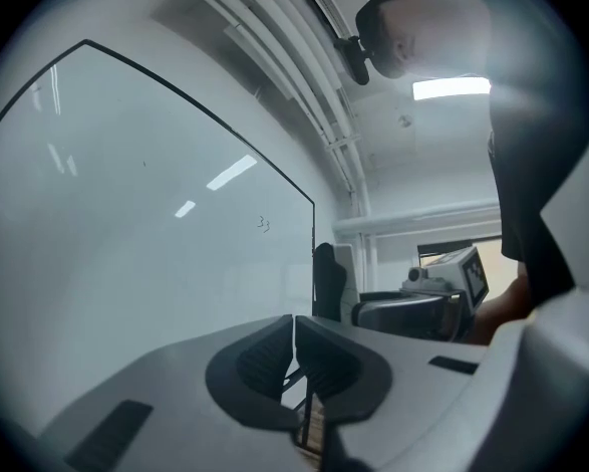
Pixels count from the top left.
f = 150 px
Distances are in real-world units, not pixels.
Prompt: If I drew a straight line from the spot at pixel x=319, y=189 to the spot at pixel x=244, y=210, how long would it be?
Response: about 65.4 inches

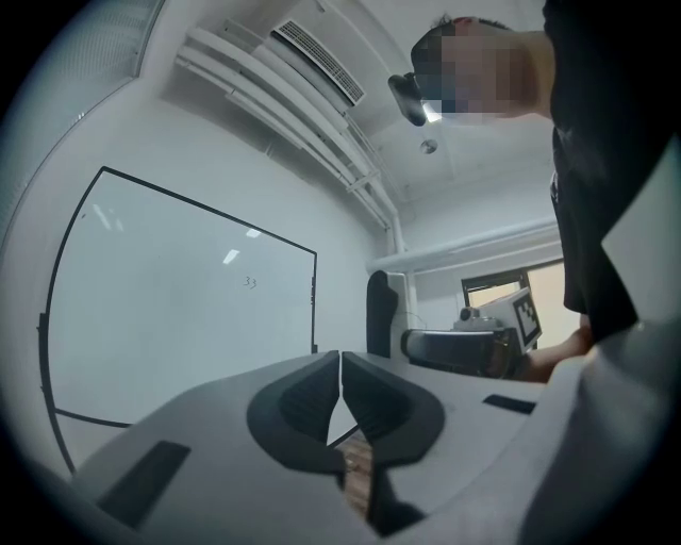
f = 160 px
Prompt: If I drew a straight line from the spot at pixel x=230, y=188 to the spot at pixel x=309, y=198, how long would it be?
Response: about 32.9 inches

